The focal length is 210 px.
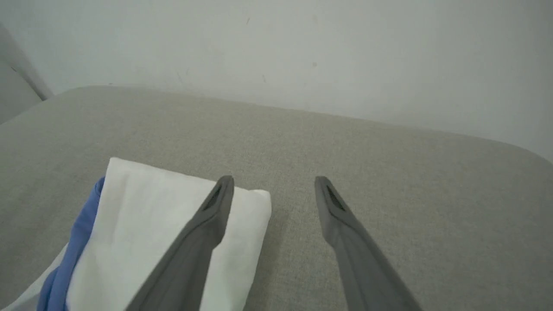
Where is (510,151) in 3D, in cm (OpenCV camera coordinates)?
(38.5, -0.6, 32.9)

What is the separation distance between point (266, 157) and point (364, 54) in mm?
317

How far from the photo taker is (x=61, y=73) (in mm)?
803

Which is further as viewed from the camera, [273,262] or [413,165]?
[413,165]

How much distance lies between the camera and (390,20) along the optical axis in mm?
378

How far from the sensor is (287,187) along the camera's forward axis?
0.255m

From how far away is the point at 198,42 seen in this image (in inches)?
20.68

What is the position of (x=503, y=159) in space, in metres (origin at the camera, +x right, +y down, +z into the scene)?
(0.351, 0.007, 0.310)

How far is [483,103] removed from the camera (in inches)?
16.45

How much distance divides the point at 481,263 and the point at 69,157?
519 mm

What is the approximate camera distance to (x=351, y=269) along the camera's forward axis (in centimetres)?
6.6

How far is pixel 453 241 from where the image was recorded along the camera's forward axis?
209 mm

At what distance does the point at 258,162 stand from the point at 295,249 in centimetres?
12.1

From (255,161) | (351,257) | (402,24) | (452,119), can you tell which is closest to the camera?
(351,257)

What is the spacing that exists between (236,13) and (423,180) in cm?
46.6

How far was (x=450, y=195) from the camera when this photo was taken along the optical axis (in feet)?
0.827

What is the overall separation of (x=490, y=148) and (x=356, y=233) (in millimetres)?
408

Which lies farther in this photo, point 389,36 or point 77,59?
point 77,59

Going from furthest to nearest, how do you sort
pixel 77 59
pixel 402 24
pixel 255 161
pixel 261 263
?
pixel 77 59 > pixel 402 24 > pixel 255 161 > pixel 261 263

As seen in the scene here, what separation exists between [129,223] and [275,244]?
0.421 ft

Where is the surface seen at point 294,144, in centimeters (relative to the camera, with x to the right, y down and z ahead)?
(3.1, -1.5, 31.6)

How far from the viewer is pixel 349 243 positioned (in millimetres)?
73

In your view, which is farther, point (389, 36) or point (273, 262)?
point (389, 36)
